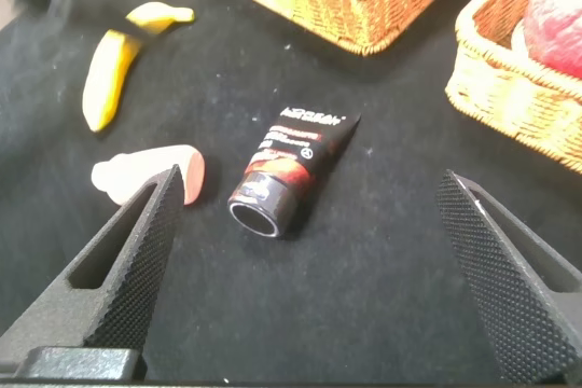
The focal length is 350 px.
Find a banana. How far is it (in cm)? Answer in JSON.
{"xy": [153, 15], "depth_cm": 42.4}
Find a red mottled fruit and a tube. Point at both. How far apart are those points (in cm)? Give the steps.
Red mottled fruit: at (578, 30), depth ~ 17.8 cm
Tube: at (306, 135), depth ~ 28.5 cm
Offset in the image plane ~ 13.8 cm
Depth offset = 28.5 - 17.8 = 10.7 cm
Straight-line distance = sqrt(offset in the image plane**2 + depth offset**2) = sqrt(13.8**2 + 10.7**2) = 17.5 cm
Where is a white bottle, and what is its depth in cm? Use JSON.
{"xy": [120, 176], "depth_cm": 32.5}
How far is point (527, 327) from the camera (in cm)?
8.0
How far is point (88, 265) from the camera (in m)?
0.087
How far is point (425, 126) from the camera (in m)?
0.282
